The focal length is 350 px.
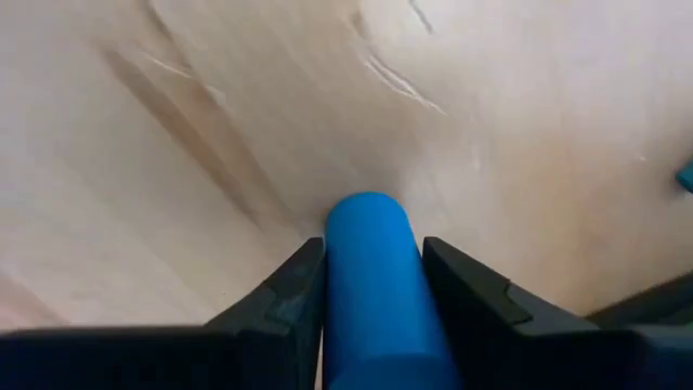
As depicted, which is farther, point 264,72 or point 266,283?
point 264,72

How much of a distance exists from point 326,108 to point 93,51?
0.199ft

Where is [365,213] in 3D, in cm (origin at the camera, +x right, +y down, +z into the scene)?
(0.6, 0.5, 10.5)

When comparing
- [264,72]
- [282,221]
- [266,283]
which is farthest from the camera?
[282,221]

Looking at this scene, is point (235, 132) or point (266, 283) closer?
point (266, 283)

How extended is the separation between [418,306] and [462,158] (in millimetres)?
57

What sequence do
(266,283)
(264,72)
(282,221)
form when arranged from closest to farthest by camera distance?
(266,283) → (264,72) → (282,221)

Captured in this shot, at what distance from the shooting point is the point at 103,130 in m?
0.097

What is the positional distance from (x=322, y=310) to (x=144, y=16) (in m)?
0.083

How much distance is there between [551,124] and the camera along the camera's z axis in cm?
11.2

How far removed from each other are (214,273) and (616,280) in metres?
0.164

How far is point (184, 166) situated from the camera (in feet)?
0.344

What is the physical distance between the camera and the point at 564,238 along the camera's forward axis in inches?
5.30

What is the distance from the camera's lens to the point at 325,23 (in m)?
0.091

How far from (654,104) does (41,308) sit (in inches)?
8.58

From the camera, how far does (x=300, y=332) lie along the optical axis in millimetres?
62

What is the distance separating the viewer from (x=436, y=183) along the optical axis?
0.117m

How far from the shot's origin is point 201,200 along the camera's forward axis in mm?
111

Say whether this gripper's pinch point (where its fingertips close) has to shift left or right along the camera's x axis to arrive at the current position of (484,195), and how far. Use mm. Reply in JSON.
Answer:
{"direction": "right", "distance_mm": 37}

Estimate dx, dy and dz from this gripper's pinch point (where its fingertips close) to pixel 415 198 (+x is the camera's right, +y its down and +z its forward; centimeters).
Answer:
(1.3, -1.7, 1.0)

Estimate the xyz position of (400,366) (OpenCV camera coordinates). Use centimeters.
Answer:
(1.0, 3.2, 6.5)

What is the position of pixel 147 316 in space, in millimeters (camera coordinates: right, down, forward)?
(-73, 45, 130)

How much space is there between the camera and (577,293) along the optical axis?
0.491ft

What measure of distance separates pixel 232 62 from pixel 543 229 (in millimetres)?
120

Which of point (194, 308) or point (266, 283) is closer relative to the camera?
point (266, 283)

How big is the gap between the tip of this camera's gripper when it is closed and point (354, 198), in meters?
0.020

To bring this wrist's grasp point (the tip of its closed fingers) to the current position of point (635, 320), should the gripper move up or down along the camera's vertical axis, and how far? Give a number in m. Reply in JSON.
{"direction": "down", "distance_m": 0.035}
